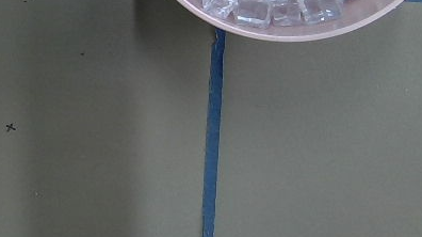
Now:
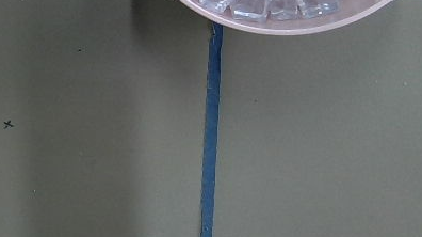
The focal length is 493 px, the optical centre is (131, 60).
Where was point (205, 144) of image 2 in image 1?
[206, 149]
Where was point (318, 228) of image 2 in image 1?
[318, 234]
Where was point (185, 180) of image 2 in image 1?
[187, 185]
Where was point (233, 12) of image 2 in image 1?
[236, 17]
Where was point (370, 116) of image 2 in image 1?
[371, 122]
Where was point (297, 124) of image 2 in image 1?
[299, 129]
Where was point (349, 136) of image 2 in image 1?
[350, 141]
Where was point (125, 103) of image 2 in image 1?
[127, 107]
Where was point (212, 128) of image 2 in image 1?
[214, 133]
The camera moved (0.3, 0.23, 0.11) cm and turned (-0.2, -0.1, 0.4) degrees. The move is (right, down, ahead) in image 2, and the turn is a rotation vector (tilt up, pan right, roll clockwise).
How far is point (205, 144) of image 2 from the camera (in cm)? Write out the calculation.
In image 1: (206, 149)
Lens distortion: small
Corrected for the turn = (206, 149) rotated by (0.2, 0.1, -0.4) degrees = (207, 147)
Shift in y = 147 − 144 = 3 px, too small to triangulate
Estimated depth ≈ 39.8 cm
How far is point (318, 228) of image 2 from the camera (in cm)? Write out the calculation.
In image 1: (318, 234)
Lens distortion: small
Corrected for the turn = (318, 234) rotated by (0.2, 0.1, -0.4) degrees = (320, 231)
Shift in y = 231 − 228 = 3 px, too small to triangulate
Estimated depth ≈ 38.9 cm
